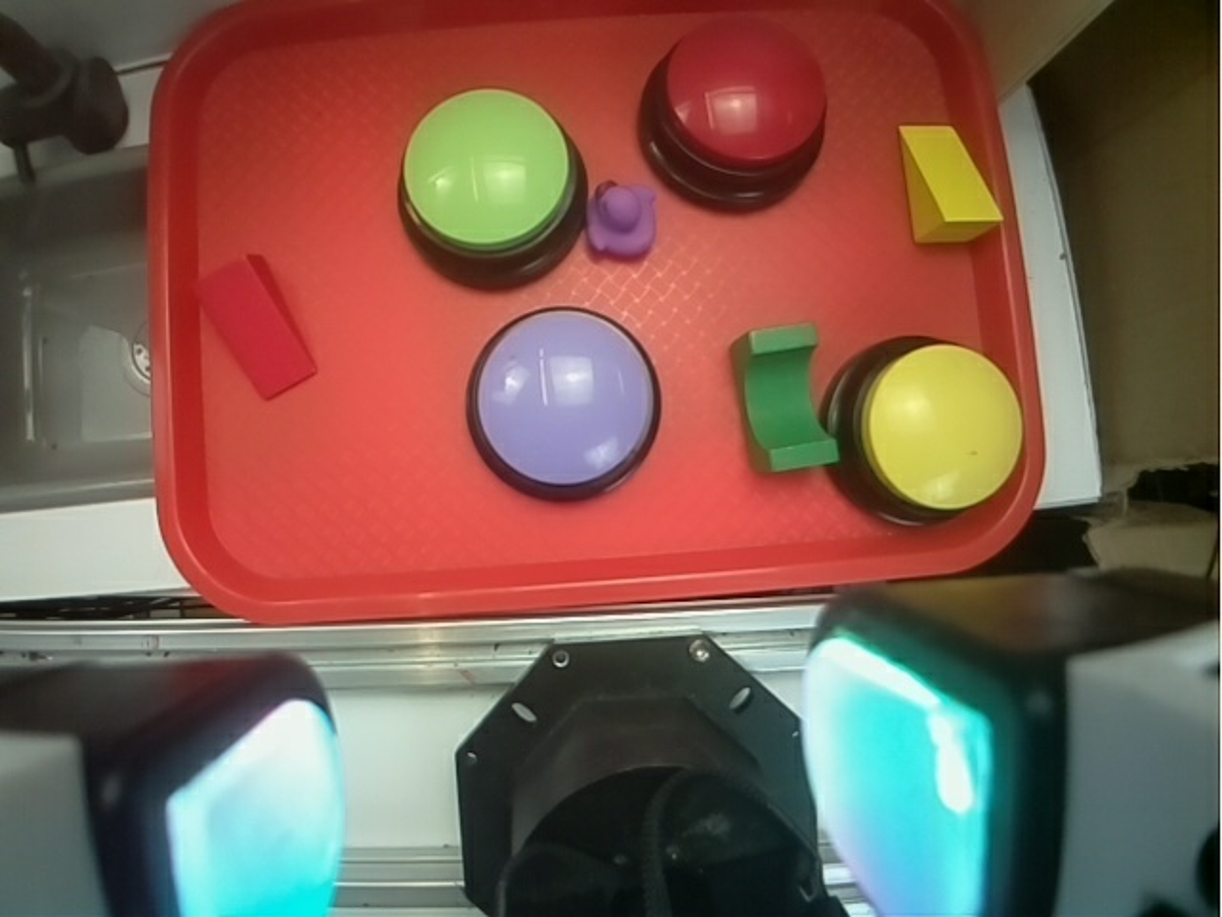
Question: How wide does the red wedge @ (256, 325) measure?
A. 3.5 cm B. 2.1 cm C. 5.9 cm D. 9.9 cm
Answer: A.

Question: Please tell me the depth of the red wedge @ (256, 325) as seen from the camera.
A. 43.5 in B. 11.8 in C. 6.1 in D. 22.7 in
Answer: B.

